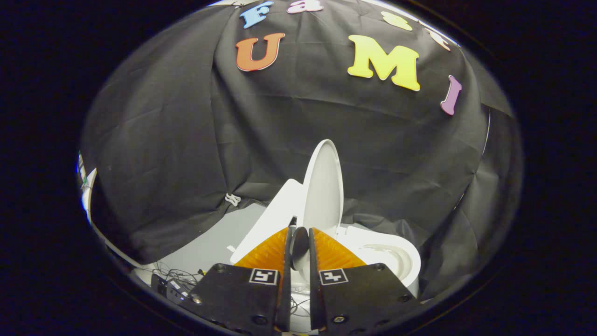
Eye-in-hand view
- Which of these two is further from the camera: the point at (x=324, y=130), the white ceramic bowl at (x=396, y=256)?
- the point at (x=324, y=130)
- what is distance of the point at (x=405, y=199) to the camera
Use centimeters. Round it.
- ~92 cm
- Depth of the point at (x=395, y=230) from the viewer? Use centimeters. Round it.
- ~104 cm
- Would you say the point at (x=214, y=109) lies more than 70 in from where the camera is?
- no
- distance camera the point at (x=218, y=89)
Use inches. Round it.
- ~30 in
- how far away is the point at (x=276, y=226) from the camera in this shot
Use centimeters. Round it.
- ~35 cm
